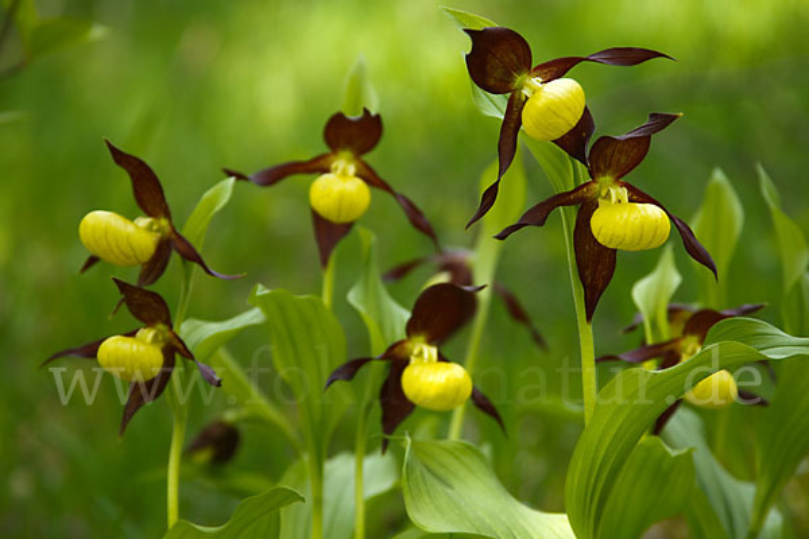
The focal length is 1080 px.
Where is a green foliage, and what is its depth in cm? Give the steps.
Location: (719, 233)
Opposite edges: (715, 307), (720, 170)
Size in pixels = √((720 - 715)² + (307 - 170)²) = 137 px
Physical size ≈ 6.7 cm
Distance = focal length × physical size / size in pixels = 1080 × 6.7 / 137 = 52.8 cm
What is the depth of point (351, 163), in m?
0.509
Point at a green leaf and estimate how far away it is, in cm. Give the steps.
Location: (306, 359)
Opposite edges: (285, 290), (321, 462)
Size in pixels = √((321 - 285)² + (462 - 290)²) = 176 px
Physical size ≈ 7.8 cm
Distance = focal length × physical size / size in pixels = 1080 × 7.8 / 176 = 47.9 cm
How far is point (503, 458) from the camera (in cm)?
56.6
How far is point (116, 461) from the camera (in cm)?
61.5
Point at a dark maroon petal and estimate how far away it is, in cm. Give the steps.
Location: (597, 58)
Opposite edges: (531, 72), (673, 58)
Size in pixels = √((673 - 531)² + (72 - 58)²) = 143 px
Physical size ≈ 5.2 cm
Distance = focal length × physical size / size in pixels = 1080 × 5.2 / 143 = 39.3 cm
